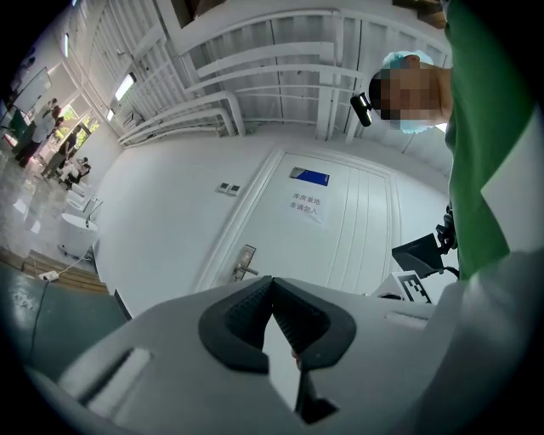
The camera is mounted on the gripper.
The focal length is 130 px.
Operator: Please determine whether the surface at <303, 112> is closer to the camera than the surface at <229, 192>.
(A) Yes (B) No
Robot: (B) No
Operator: Please determine whether the surface at <257, 250> is closer to the camera than the surface at <235, 157>.
(A) Yes (B) No
Robot: (A) Yes
Operator: Please determine whether the surface at <245, 156> is closer to the camera than the surface at <373, 215>.
(A) Yes (B) No
Robot: (B) No
Operator: How far into the scene is the surface at <215, 110>, counting from the camera?
(A) 216.5cm (B) 50.2cm (C) 104.3cm
Robot: (C) 104.3cm
